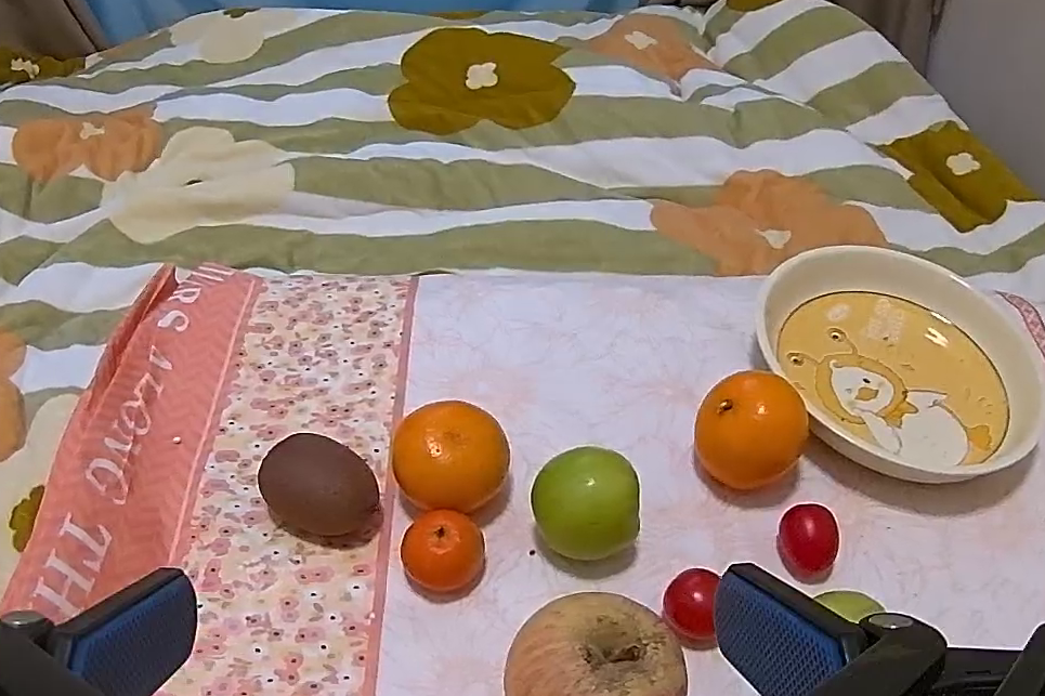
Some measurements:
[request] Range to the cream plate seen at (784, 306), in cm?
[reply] 48.6cm.
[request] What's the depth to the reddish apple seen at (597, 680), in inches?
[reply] 10.9in.
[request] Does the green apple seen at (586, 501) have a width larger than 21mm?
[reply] Yep.
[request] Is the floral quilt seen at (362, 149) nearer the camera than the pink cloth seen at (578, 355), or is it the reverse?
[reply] The pink cloth.
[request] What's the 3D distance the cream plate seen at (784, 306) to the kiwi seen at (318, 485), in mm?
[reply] 310mm.
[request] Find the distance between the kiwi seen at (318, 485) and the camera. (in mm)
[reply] 390mm.
